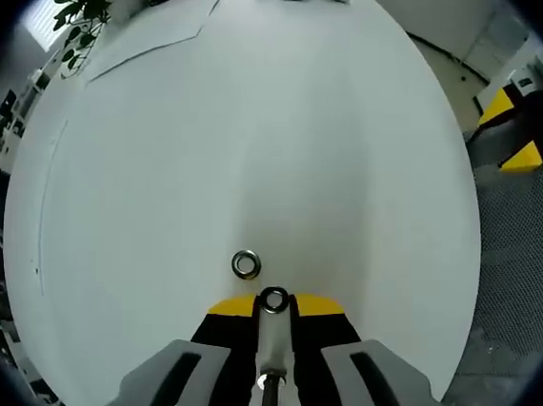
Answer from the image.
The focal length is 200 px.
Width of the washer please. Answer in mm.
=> Roughly 20 mm.
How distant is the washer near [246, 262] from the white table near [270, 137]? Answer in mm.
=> Roughly 93 mm.
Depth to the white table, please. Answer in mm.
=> Roughly 147 mm.
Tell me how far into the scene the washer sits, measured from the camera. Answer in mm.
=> Roughly 131 mm.
